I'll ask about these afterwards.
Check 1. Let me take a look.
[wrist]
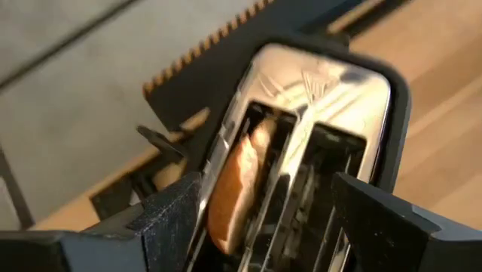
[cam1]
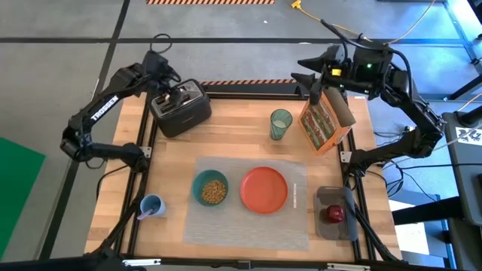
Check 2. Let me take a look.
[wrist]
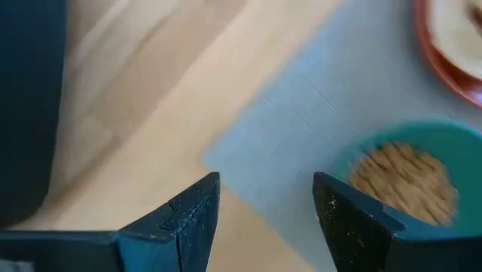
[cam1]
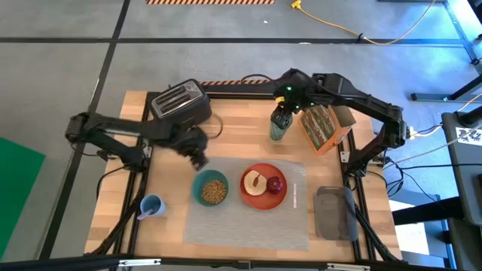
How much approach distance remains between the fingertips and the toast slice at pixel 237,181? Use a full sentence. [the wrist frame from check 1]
The axial distance from the jaws to the toast slice at pixel 237,181 is 3.4cm.
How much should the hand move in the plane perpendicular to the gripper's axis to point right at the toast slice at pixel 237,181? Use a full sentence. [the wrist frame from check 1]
Getting the TCP in line with the toast slice at pixel 237,181 takes 1.4cm to the left and 2.0cm down.
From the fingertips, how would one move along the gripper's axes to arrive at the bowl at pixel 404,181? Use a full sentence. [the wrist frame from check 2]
Relative to the gripper's fingertips, the bowl at pixel 404,181 is positioned 12.6cm to the right, 4.9cm down and 8.5cm forward.
